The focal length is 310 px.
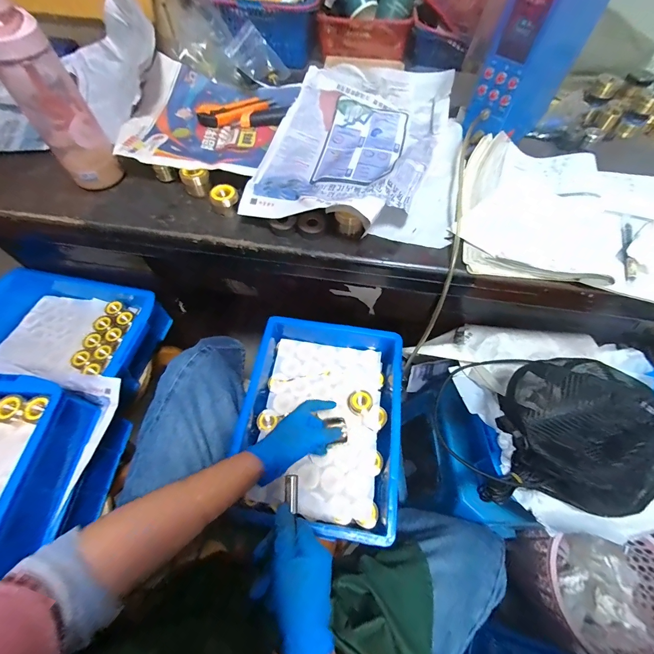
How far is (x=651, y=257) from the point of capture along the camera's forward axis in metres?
0.420

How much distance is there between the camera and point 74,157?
47.3 cm

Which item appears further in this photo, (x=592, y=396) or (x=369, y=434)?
(x=369, y=434)

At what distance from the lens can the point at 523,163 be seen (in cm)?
50.9

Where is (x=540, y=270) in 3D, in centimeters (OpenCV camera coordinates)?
(27.4, -7.3, 40.1)

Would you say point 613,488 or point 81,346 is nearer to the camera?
point 613,488

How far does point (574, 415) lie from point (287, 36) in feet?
2.882

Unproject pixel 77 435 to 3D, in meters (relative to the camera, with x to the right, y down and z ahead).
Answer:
(-0.413, 0.180, 0.517)

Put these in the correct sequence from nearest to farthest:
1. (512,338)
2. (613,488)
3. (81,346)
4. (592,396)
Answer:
(592,396) < (613,488) < (512,338) < (81,346)

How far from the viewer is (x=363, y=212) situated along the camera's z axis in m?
0.381

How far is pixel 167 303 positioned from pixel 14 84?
418 millimetres

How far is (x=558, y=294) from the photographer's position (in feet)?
1.420

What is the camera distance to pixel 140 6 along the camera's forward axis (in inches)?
21.59

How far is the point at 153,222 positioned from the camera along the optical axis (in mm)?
452

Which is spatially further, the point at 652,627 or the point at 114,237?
the point at 652,627

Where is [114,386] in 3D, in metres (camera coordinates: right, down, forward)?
(-0.366, 0.102, 0.537)

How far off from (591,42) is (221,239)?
88.3 centimetres

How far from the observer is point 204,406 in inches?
17.49

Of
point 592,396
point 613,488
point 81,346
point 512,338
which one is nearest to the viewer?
point 592,396

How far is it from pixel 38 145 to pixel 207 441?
1.924ft

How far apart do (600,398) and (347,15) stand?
80.8 cm

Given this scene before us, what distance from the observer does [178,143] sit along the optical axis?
0.510m

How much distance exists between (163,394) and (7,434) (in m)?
0.234
